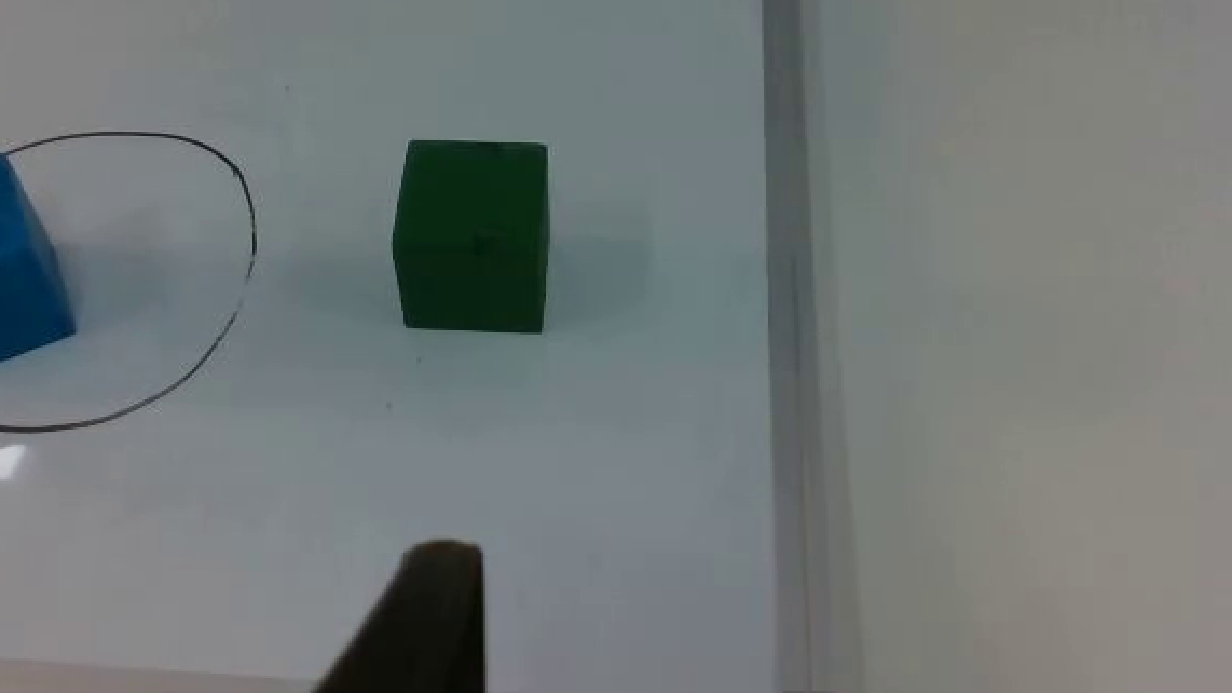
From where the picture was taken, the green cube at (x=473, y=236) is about 425 mm away.
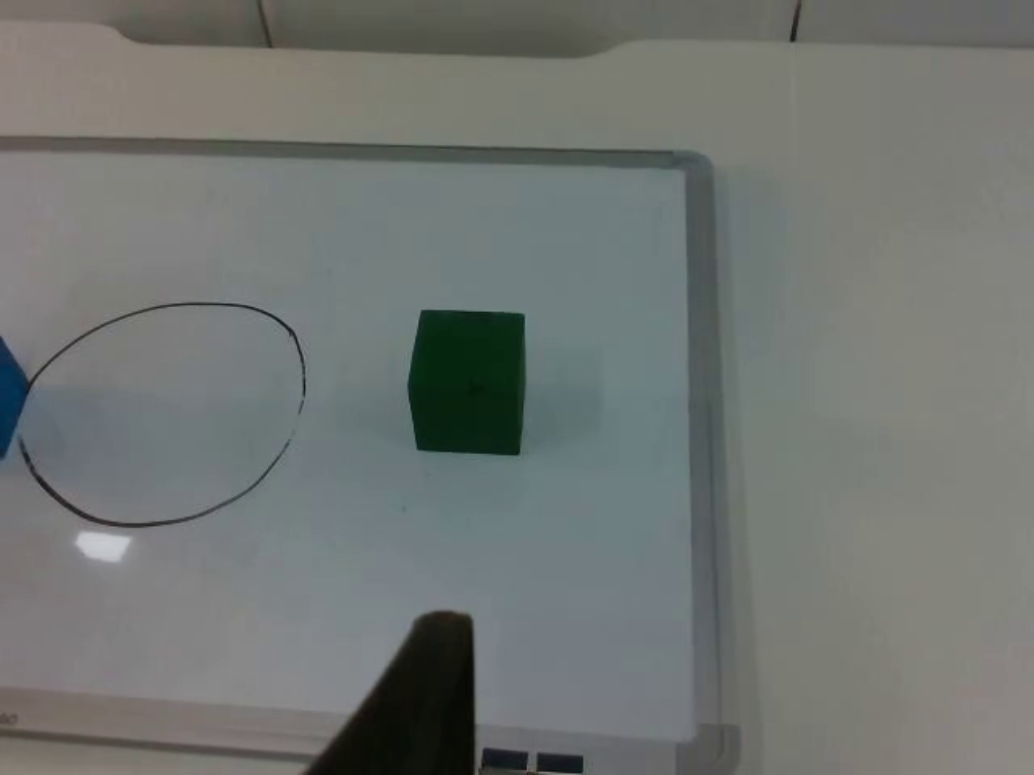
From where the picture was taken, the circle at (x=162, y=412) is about 491 mm away.
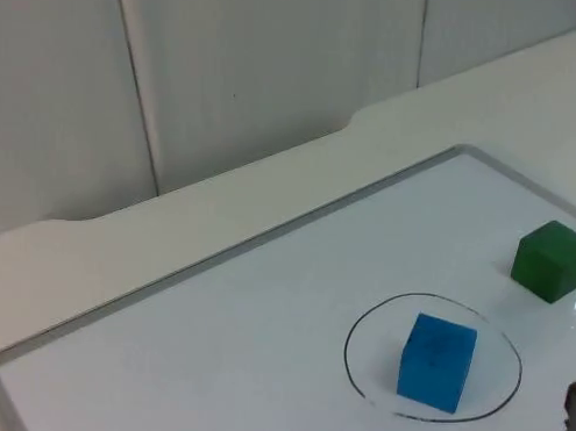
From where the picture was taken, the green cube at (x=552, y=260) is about 632 mm away.
